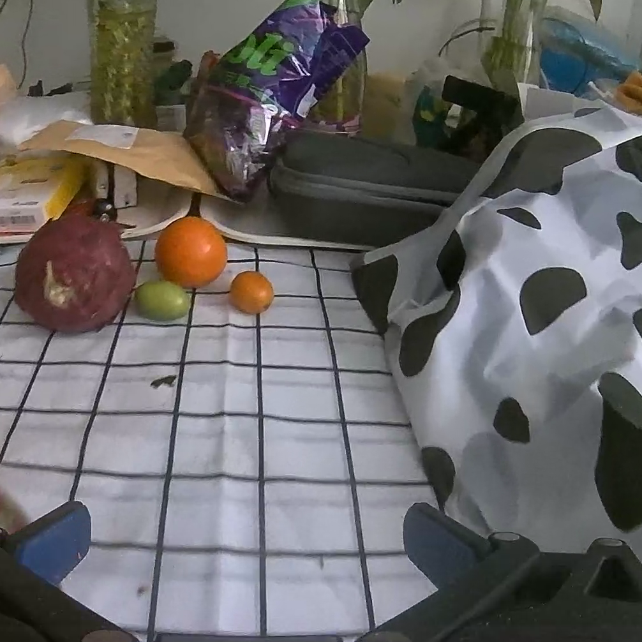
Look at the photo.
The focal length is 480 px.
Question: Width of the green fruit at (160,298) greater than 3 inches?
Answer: no

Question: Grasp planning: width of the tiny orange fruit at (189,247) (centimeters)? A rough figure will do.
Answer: 5 centimeters

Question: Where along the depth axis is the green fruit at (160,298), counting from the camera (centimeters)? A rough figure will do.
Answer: 30 centimeters

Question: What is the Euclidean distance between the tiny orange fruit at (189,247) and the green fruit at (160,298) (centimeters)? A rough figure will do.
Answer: 4 centimeters

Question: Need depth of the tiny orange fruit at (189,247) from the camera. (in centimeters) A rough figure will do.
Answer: 31 centimeters

